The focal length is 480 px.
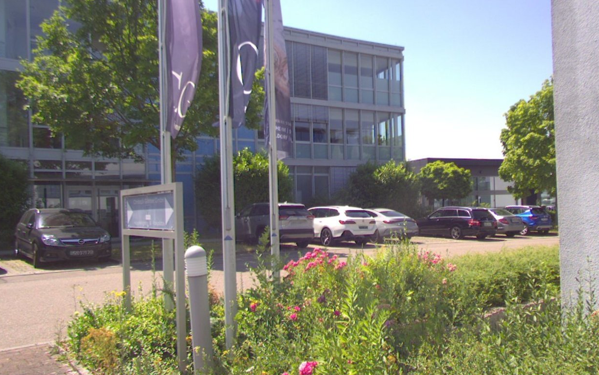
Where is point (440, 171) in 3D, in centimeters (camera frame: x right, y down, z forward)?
(1018, -112, 3406)

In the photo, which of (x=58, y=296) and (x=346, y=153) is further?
(x=346, y=153)

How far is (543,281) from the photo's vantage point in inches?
351

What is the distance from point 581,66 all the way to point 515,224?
18408mm

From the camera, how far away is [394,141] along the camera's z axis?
3290 cm

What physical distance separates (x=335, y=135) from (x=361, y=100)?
5204 millimetres

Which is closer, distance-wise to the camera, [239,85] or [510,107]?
[239,85]

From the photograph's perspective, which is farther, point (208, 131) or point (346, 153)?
point (346, 153)

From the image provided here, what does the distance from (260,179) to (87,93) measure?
948 cm

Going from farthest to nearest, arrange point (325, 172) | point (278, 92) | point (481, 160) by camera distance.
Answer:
point (481, 160) → point (325, 172) → point (278, 92)

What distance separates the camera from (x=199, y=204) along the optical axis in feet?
76.7

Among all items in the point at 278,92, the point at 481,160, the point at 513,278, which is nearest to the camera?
the point at 278,92

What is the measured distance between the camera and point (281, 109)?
7.02m

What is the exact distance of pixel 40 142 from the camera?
26492 millimetres

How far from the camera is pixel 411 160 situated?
28246 mm

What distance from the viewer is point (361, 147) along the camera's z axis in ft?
102

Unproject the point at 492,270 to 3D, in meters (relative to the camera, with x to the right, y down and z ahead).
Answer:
(3.52, 1.47, 8.52)

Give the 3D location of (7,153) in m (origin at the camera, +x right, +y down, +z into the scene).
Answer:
(-12.05, -1.36, 21.38)

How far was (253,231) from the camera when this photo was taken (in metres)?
17.6

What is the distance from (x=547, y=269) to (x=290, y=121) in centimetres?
584

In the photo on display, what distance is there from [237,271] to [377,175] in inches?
624

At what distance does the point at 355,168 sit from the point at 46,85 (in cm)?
1904

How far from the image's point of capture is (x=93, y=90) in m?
16.4
